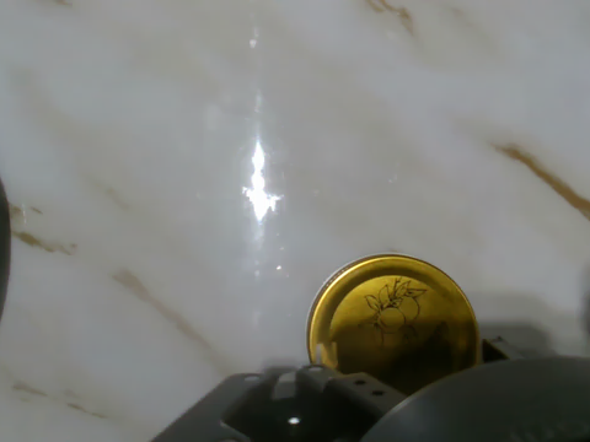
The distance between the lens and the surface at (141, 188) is 24.6 cm.
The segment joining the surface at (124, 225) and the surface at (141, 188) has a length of 1.8 cm.
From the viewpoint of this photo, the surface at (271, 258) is 24.3 cm away.
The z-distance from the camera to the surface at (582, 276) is 24.1 cm.
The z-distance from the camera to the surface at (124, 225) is 24.5 cm.
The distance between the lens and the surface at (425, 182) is 24.4 cm.
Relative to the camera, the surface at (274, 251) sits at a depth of 24.3 cm.
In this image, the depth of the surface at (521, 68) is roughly 24.7 cm.
